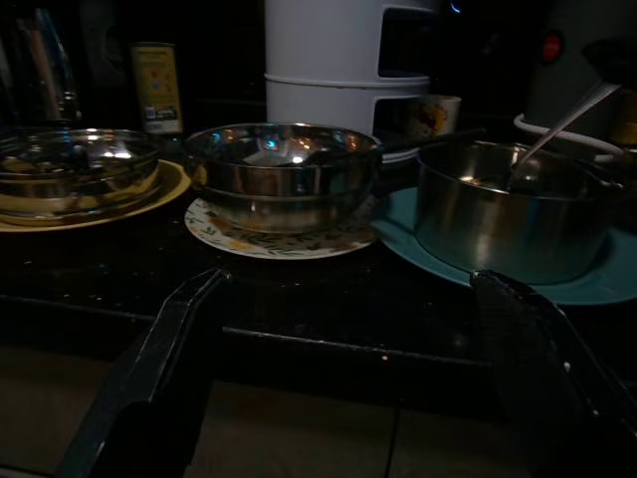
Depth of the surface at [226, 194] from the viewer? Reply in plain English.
The camera sees the surface at [226, 194] at a depth of 31.2 centimetres.
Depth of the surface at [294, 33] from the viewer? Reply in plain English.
The camera sees the surface at [294, 33] at a depth of 50.4 centimetres.
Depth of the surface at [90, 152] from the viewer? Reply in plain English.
The camera sees the surface at [90, 152] at a depth of 43.8 centimetres.
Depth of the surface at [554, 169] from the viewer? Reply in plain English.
The camera sees the surface at [554, 169] at a depth of 35.3 centimetres.
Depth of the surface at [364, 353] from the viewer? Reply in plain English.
The camera sees the surface at [364, 353] at a depth of 23.4 centimetres.
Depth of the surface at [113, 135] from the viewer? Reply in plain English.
The camera sees the surface at [113, 135] at a depth of 45.5 centimetres.
